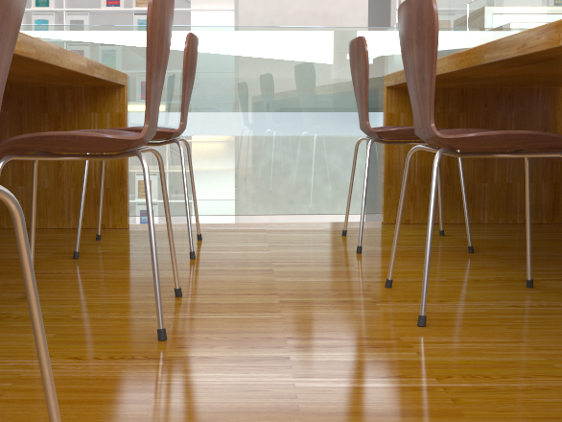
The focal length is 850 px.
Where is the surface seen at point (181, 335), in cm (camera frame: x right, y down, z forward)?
(-20, 25, 169)

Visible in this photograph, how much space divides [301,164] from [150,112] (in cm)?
183

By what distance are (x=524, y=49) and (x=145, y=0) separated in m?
7.80

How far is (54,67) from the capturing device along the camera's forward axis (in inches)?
83.3

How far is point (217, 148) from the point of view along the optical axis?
3458 millimetres

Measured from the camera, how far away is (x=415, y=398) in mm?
1318

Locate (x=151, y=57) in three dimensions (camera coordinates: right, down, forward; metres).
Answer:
(-0.25, -0.30, 1.64)

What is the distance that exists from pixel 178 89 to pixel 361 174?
826mm

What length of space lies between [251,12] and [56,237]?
10.6 metres

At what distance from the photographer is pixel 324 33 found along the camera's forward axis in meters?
3.46

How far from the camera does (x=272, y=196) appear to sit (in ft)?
11.5

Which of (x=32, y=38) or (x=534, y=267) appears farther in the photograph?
(x=534, y=267)

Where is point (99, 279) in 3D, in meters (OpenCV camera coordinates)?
(-0.49, 0.18, 2.26)

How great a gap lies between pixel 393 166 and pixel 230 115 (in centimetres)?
70

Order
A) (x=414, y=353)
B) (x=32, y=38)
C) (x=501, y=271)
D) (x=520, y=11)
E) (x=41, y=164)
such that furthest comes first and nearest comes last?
(x=520, y=11)
(x=41, y=164)
(x=501, y=271)
(x=32, y=38)
(x=414, y=353)

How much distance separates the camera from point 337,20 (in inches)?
522

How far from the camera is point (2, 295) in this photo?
204cm

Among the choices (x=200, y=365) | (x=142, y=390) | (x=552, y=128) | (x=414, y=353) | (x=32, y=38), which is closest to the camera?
(x=142, y=390)

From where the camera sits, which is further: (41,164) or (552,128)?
(552,128)

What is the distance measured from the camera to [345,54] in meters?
3.48

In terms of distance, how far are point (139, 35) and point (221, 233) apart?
0.87 m

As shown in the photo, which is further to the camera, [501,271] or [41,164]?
[41,164]

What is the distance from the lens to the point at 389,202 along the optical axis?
351 centimetres
